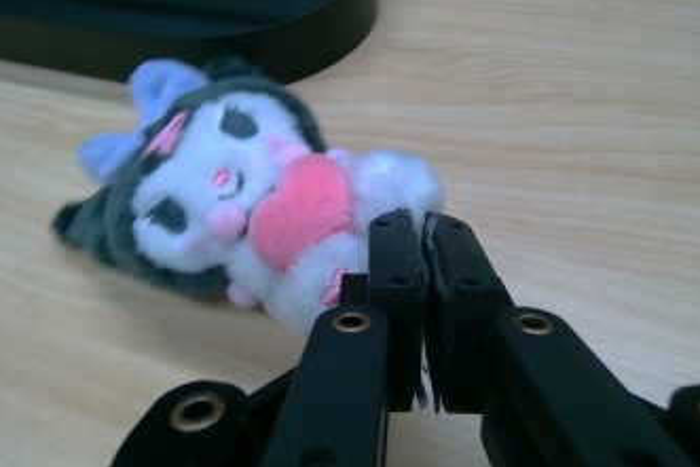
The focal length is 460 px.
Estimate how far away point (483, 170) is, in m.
0.180
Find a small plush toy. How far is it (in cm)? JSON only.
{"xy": [231, 210], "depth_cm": 11.1}
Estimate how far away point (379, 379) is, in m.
0.061
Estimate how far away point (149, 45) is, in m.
0.199
